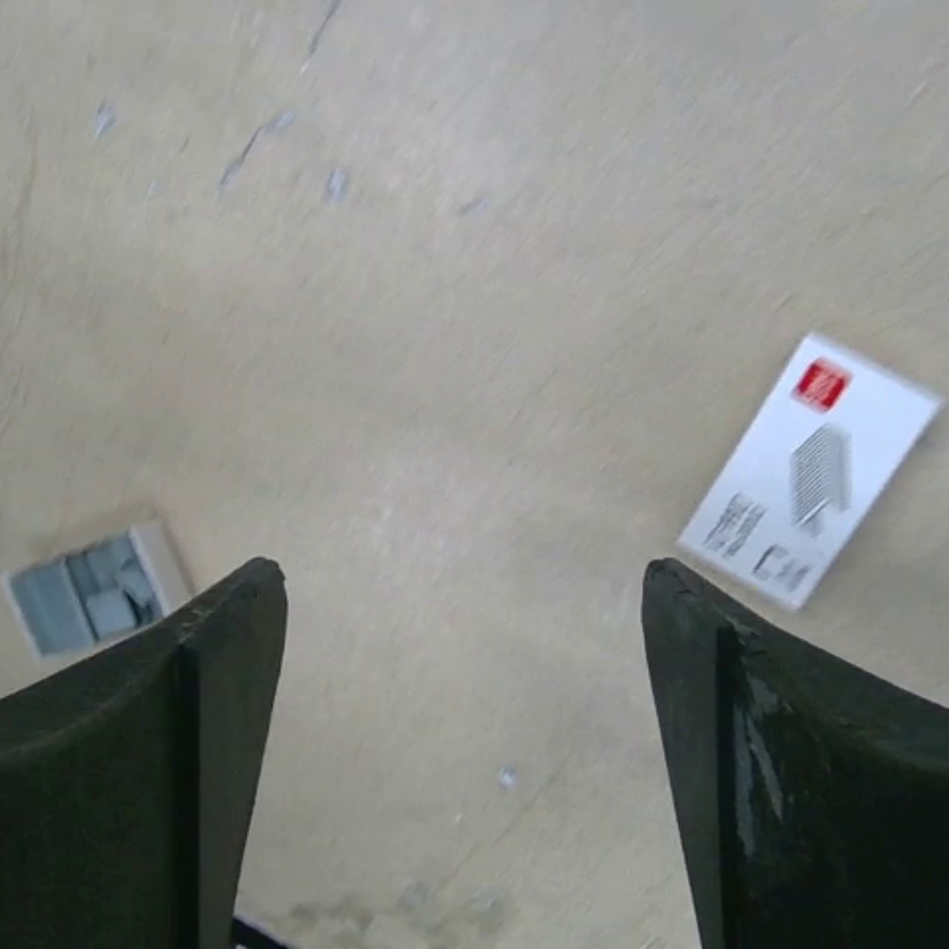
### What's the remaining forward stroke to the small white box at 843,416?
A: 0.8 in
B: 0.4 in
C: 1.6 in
C

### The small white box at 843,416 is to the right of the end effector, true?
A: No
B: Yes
B

